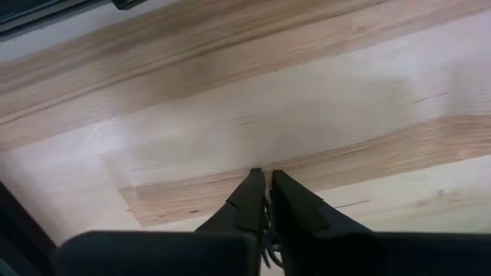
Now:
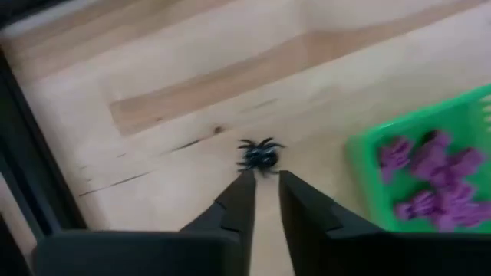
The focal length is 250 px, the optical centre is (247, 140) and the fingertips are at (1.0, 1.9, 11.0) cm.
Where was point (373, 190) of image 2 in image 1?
out of view
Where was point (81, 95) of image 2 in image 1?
[76, 175]
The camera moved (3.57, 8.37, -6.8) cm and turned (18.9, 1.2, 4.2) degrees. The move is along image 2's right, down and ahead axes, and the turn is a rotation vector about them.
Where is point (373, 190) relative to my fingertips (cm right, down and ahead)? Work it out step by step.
In image 1: out of view, so can't triangulate
Depth by eye ≈ 17.0 cm
Right of the camera ≈ 8.7 cm
Down from the camera ≈ 3.5 cm
From the fingertips = (right, down, depth) − fingertips = (8.7, 3.5, 17.0) − (1.0, 1.9, 11.0) = (7.7, 1.6, 6.0) cm
Is that point where the fingertips would close? no
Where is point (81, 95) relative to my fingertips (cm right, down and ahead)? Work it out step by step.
In image 1: (76, 175)
Lens distortion: small
With the camera's turn undone = (76, 175) rotated by (-18.9, -1.2, -4.2) degrees = (53, 283)
Parallax in y = 283 − 95 = 188 px
Pixels from centre = 283 − 140 = 143 px
Depth = (focal length × move down − pixels from centre × move ahead) ÷ parallax = (250 × 8.37 − 143 × (-6.8)) ÷ 188 = (2092.5 − (-972.4)) ÷ 188 = 3064.9 ÷ 188 = 16.3 cm
Right of the camera = (x − centre x) × depth ÷ focal length = (81 − 247) × 16.3 ÷ 250 = -10.8 cm
Down from the camera = (y − centre y) × depth ÷ focal length = (95 − 140) × 16.3 ÷ 250 = -2.9 cm
From the fingertips = (right, down, depth) − fingertips = (-10.8, -2.9, 16.3) − (1.0, 1.9, 11.0) = (-11.8, -4.8, 5.3) cm
Is that point where the fingertips would close? no
